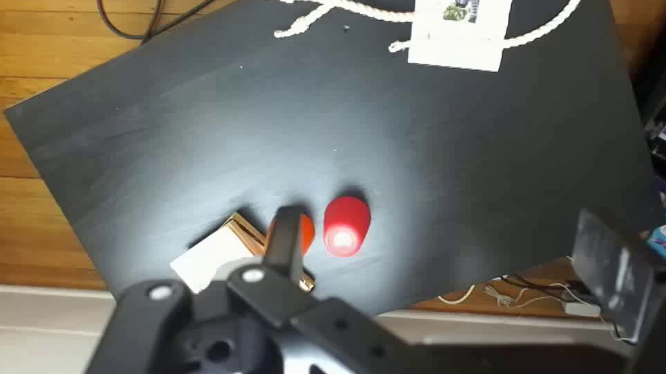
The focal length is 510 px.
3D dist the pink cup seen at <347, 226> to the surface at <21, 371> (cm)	112.9
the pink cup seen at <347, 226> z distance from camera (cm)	72.9
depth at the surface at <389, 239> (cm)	82.3
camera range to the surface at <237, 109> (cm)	77.7
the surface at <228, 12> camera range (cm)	73.1
